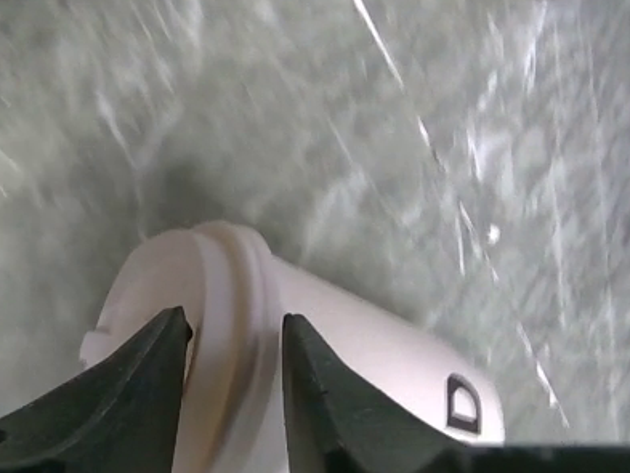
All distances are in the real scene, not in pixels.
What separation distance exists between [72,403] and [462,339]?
0.22 metres

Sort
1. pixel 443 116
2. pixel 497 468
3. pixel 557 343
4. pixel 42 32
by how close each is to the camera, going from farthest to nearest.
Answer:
1. pixel 557 343
2. pixel 443 116
3. pixel 42 32
4. pixel 497 468

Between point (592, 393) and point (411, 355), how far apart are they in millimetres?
162

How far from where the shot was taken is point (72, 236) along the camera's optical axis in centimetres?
20.9

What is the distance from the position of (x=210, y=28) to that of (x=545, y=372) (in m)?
0.21

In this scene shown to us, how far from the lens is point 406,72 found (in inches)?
10.31

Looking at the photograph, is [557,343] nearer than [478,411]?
No

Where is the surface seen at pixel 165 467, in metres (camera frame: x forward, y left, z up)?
(0.113, 0.028, -0.043)

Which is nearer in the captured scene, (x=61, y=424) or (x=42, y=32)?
(x=61, y=424)

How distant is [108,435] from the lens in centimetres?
7.6

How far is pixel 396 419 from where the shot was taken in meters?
0.09

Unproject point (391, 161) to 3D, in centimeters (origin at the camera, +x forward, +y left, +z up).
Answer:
(26.0, -3.1, 3.1)

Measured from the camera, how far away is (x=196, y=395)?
0.470 feet

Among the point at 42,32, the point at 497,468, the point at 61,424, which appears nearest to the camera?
the point at 497,468

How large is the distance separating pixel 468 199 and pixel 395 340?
10.6 centimetres

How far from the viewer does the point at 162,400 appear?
0.362 ft

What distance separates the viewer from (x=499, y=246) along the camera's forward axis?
0.932 feet

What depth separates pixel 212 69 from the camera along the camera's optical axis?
22.8 cm

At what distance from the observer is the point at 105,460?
71 millimetres

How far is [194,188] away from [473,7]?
145 mm

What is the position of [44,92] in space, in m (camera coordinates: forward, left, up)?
(0.203, 0.091, 0.048)

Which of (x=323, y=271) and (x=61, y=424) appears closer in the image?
(x=61, y=424)

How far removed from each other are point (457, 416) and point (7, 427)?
5.81 inches
